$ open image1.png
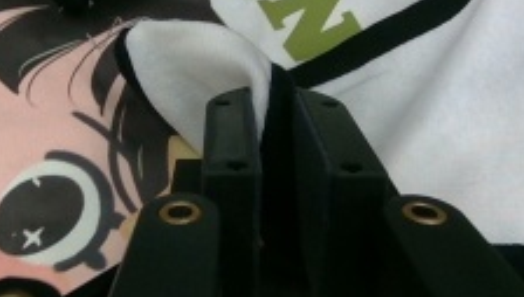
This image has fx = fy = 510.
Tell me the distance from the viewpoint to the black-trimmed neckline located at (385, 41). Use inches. 5.3
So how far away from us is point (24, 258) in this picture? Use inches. 4.1
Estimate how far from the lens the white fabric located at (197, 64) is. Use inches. 3.8
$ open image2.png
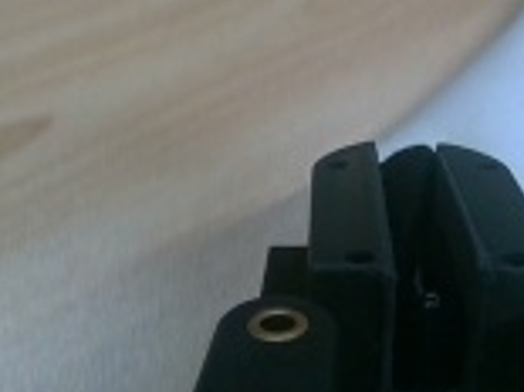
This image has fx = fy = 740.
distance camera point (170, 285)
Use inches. 5.1
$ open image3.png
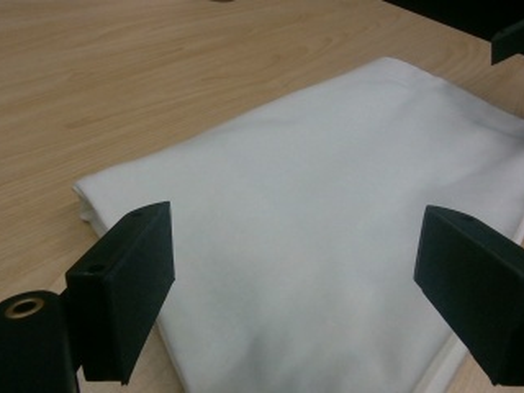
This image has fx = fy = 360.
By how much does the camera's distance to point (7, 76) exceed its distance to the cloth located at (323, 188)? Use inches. 2.3
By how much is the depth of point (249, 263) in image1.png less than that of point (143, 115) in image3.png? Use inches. 7.2
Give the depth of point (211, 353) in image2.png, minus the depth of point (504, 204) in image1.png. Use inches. -1.6
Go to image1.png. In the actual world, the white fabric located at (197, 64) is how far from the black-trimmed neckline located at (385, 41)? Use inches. 2.3
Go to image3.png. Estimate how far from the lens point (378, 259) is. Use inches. 7.2
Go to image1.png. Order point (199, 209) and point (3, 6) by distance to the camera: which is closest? point (199, 209)
